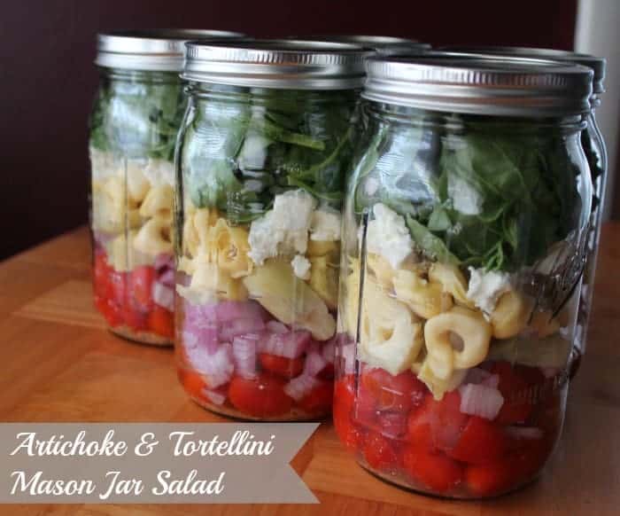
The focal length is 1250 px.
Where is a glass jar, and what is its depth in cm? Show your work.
Location: (461, 272)
Edge pixels: (439, 492), (482, 59)
Apparent size = √((482 − 439)² + (492 − 59)²) = 435 px
Physical size ≈ 17.9 cm
Depth = focal length × physical size ÷ apparent size = 1250 × 17.9 ÷ 435 = 51.4 cm
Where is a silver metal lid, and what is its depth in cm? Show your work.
Location: (480, 84)
Edge pixels: (367, 79), (590, 89)
Apparent size = √((590 − 367)² + (89 − 79)²) = 223 px
Physical size ≈ 8.8 cm
Depth = focal length × physical size ÷ apparent size = 1250 × 8.8 ÷ 223 = 49.3 cm
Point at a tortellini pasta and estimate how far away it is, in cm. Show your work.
Location: (456, 340)
Edge pixels: (430, 366), (482, 315)
Apparent size = √((482 − 430)² + (366 − 315)²) = 73 px
Physical size ≈ 3.0 cm
Depth = focal length × physical size ÷ apparent size = 1250 × 3.0 ÷ 73 = 51.4 cm
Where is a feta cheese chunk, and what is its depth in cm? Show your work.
Location: (282, 227)
Edge pixels: (253, 261), (310, 195)
Apparent size = √((310 − 253)² + (261 − 195)²) = 87 px
Physical size ≈ 3.9 cm
Depth = focal length × physical size ÷ apparent size = 1250 × 3.9 ÷ 87 = 56.0 cm
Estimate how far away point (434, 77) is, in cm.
48.9
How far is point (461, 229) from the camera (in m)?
0.500
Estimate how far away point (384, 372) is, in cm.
53.3
